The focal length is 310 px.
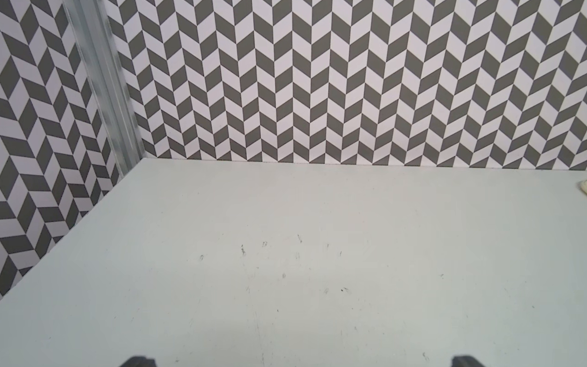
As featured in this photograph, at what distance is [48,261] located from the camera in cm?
28.2

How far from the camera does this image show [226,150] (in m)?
0.513

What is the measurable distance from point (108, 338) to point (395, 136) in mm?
443

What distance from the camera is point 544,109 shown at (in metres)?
0.474

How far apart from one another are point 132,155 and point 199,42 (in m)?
0.207

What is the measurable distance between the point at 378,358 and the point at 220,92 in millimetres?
381

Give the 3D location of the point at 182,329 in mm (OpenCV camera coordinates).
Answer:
(-88, 108, 240)

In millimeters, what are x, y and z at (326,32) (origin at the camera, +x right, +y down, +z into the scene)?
(44, -191, 419)

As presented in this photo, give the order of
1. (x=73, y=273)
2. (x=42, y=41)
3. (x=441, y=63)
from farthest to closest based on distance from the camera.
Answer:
(x=441, y=63), (x=42, y=41), (x=73, y=273)

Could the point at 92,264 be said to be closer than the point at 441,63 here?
Yes

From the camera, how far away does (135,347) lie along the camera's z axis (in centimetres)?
22.7

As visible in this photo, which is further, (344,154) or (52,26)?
(344,154)

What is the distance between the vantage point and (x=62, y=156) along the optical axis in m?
0.398

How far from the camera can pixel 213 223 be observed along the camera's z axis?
0.345 m

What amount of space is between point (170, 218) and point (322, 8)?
1.033ft

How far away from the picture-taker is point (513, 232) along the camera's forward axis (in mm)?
354

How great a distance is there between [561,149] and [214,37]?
54.3 centimetres

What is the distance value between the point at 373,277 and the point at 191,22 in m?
0.377

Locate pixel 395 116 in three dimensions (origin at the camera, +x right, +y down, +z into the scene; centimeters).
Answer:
(15.4, -9.6, 48.4)

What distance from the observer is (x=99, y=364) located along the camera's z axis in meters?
0.215

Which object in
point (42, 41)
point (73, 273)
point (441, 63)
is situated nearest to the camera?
point (73, 273)

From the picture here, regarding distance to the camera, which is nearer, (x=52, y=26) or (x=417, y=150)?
(x=52, y=26)

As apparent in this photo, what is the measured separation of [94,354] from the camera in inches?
8.67
